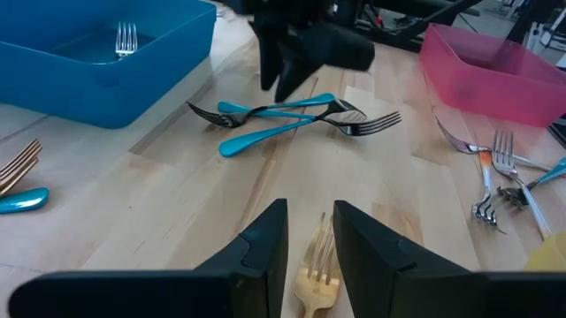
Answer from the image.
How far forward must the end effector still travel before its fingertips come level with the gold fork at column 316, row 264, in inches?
That'd be 3 in.
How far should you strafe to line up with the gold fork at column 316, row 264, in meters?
Just about 0.01 m to the right.
